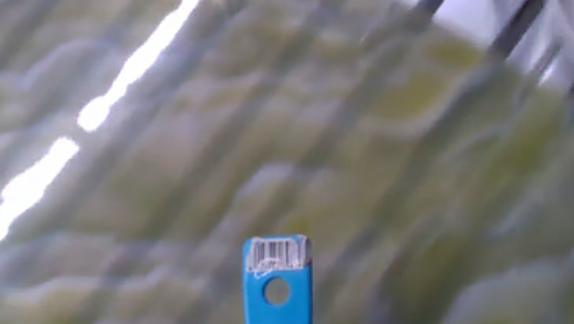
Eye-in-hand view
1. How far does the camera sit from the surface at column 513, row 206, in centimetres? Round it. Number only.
30
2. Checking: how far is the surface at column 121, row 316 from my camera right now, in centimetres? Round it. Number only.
30
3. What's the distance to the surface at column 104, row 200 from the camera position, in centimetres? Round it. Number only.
32
